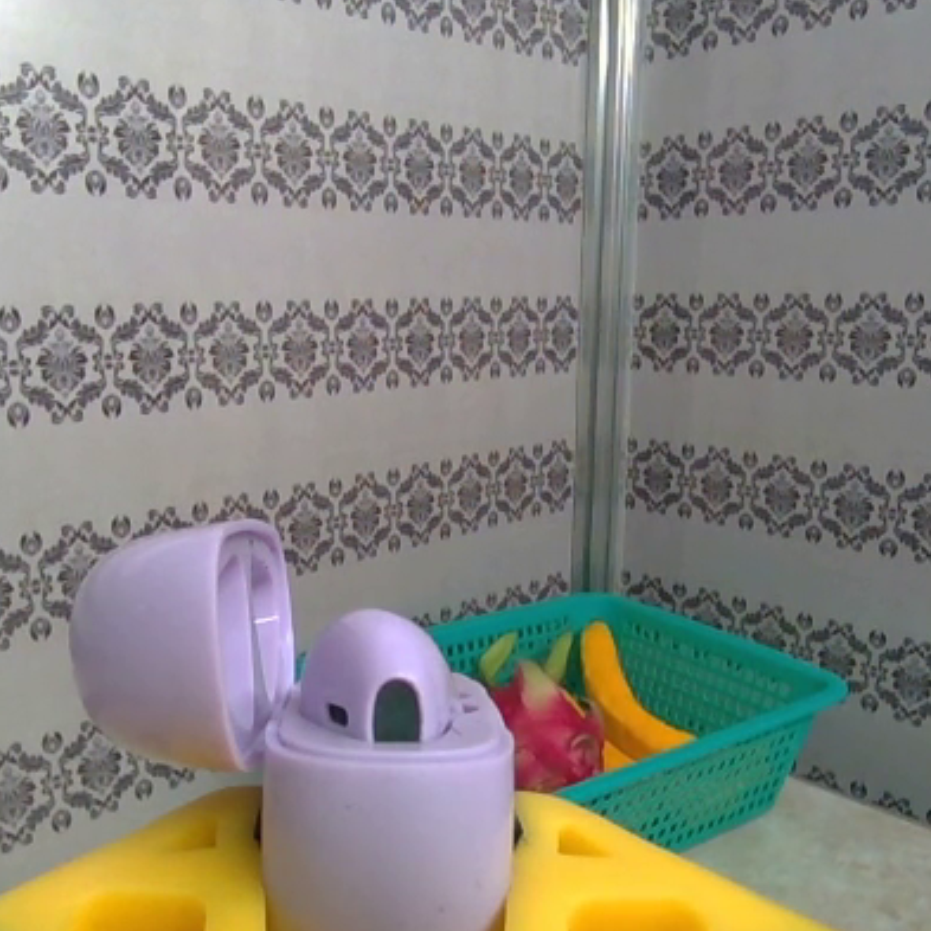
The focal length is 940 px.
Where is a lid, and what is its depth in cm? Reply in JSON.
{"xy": [183, 633], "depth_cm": 7.5}
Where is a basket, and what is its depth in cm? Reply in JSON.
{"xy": [692, 775], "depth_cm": 58.8}
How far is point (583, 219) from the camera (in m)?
0.859
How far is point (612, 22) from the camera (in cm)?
80.9
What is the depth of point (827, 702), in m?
0.629
